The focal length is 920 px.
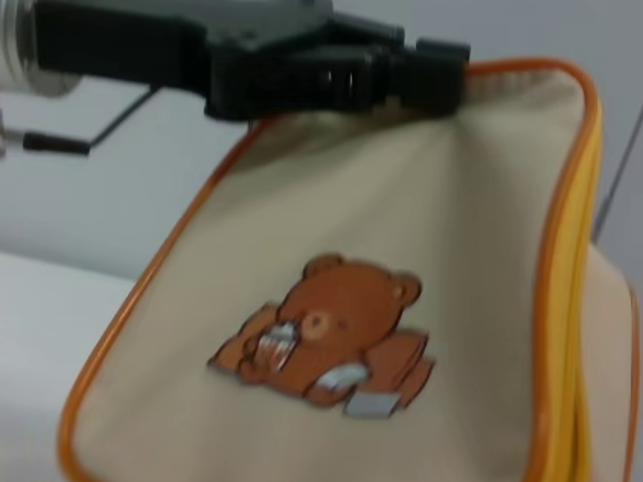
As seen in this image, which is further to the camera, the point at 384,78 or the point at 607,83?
the point at 607,83

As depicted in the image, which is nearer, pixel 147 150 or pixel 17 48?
pixel 17 48

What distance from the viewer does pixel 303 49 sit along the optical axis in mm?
285

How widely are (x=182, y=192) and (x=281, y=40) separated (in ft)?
2.184

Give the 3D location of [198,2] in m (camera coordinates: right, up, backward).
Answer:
(-0.041, 0.079, -0.304)

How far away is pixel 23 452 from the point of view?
473 mm

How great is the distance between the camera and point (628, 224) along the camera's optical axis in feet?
2.026

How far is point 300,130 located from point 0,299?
1.525 feet

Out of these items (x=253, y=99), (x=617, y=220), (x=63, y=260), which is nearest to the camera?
(x=253, y=99)

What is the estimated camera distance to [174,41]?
0.289 metres

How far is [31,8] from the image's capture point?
0.302m

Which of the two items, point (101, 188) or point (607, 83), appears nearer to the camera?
point (607, 83)

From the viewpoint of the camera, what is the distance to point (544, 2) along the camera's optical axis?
27.66 inches

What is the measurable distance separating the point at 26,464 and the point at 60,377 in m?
0.126

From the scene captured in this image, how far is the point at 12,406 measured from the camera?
0.518 metres

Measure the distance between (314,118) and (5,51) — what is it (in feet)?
0.343

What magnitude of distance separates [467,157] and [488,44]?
49.3cm

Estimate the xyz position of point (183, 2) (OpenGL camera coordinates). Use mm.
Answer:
(-46, 79, -304)

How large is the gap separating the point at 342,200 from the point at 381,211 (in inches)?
0.54

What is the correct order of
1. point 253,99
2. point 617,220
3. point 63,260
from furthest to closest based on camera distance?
point 63,260, point 617,220, point 253,99

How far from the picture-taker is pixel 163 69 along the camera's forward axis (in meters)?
0.293

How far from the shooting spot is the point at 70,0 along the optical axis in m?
0.303

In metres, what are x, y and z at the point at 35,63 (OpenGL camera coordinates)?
(-0.097, 0.060, -0.311)
